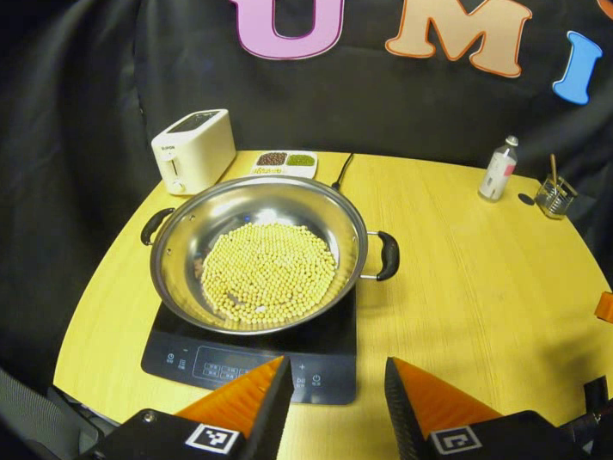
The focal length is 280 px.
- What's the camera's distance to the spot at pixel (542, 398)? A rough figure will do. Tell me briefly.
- I'd say 20 centimeters.
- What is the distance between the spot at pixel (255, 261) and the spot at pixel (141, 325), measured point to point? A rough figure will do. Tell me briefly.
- approx 22 centimeters
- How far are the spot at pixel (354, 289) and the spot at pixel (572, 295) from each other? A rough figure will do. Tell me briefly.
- They're about 44 centimeters apart.
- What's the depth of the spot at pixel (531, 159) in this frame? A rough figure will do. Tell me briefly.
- Estimated at 58 centimeters.
